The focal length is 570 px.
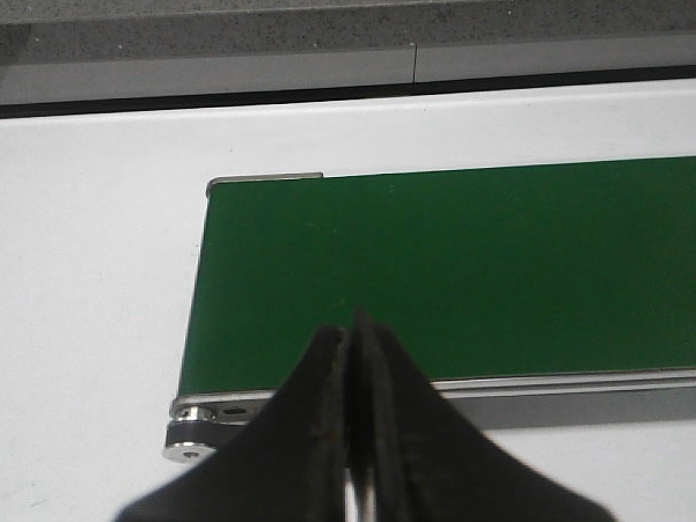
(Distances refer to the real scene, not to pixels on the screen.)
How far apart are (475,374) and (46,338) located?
28.6 centimetres

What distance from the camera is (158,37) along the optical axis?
1.552ft

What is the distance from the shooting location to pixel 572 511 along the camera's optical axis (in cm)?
5.5

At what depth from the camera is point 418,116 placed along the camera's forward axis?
1.698 ft

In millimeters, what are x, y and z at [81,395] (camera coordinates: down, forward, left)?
(85, 369, 168)

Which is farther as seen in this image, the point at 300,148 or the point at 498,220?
the point at 300,148

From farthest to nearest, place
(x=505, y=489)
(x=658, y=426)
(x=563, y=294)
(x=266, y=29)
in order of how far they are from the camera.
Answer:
(x=266, y=29) > (x=658, y=426) > (x=563, y=294) > (x=505, y=489)

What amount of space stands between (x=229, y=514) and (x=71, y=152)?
520 millimetres

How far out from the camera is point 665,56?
1.702 ft

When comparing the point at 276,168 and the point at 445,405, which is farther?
the point at 276,168

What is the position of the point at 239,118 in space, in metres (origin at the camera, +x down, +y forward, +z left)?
(-0.132, 0.523, 0.101)

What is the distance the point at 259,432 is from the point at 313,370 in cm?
1.9

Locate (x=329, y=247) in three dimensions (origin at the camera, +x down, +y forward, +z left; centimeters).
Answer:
(-0.9, 34.9, 1.1)

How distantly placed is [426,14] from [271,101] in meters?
0.164

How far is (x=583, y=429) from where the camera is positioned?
0.347 metres

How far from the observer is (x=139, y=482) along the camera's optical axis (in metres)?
0.338

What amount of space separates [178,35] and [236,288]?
25.9cm

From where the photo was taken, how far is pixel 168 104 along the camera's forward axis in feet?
1.758

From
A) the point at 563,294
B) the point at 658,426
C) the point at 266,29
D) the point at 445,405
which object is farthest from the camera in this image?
the point at 266,29

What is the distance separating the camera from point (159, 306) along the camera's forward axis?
406 millimetres

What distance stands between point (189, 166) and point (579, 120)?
0.346 m

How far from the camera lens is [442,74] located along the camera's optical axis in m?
0.528

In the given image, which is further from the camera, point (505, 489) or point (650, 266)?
point (650, 266)
